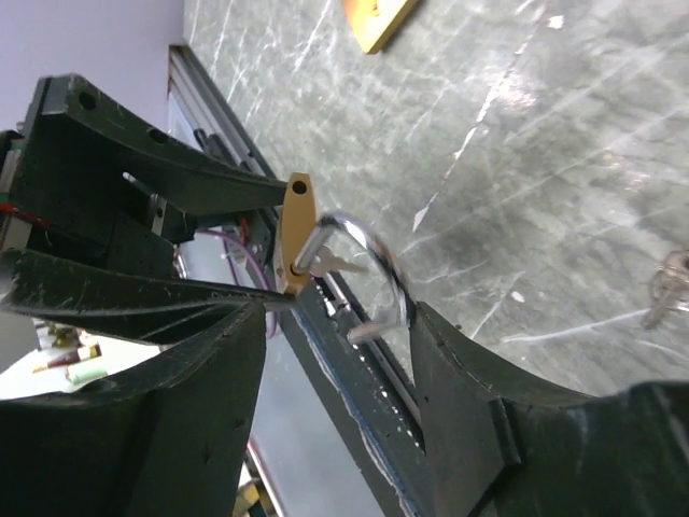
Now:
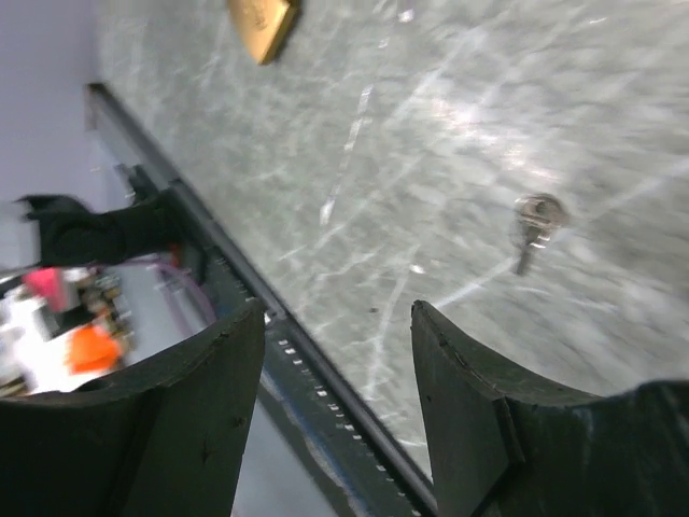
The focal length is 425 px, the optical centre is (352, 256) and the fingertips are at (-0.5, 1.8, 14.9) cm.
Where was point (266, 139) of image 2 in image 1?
[360, 131]
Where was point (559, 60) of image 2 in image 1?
out of view
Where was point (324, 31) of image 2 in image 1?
[447, 26]
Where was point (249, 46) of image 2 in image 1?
[357, 31]
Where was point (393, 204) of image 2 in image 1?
[501, 224]
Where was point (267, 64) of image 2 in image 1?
[374, 52]
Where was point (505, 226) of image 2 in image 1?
[639, 274]
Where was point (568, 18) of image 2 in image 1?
out of view
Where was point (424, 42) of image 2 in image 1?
[575, 54]
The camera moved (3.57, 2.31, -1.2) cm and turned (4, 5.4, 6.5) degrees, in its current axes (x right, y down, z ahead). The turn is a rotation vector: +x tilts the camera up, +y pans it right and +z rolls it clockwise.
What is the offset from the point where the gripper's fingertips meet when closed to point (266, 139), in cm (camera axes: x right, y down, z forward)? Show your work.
In image 1: (360, 131)
Lens distortion: small
With the camera's turn undone = (360, 131) rotated by (-4, -5.4, -6.5) degrees = (308, 164)
Shift in x = 308 - 266 = 42 px
Pixels from centre = 308 - 352 = -44 px
Depth = (focal length * move right - pixels from centre * move ahead) / shift = (425 * 3.57 - (-44) * (-1.2)) / 42 = (1517.25 - 52.8) / 42 = 1464.45 / 42 = 34.9 cm
Right of the camera = (x - centre x) * depth / focal length = (266 - 352) * 34.9 / 425 = -7.1 cm
Down from the camera = (y - centre y) * depth / focal length = (139 - 256) * 34.9 / 425 = -9.6 cm
Offset = (right, down, depth) - fingertips = (-7.1, -9.6, 34.9) - (-0.5, 1.8, 14.9) = (-6.6, -11.4, 20.0) cm
Between the fingers? no
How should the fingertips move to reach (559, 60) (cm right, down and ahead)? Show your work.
In image 1: out of view, so can't triangulate
Depth: about 17.7 cm
Right of the camera = (x - centre x) * depth / focal length = (559 - 352) * 17.7 / 425 = 8.6 cm
Down from the camera = (y - centre y) * depth / focal length = (60 - 256) * 17.7 / 425 = -8.2 cm
Offset = (right, down, depth) - fingertips = (8.6, -8.2, 17.7) - (-0.5, 1.8, 14.9) = (9.1, -10.0, 2.8) cm
Between the fingers? no
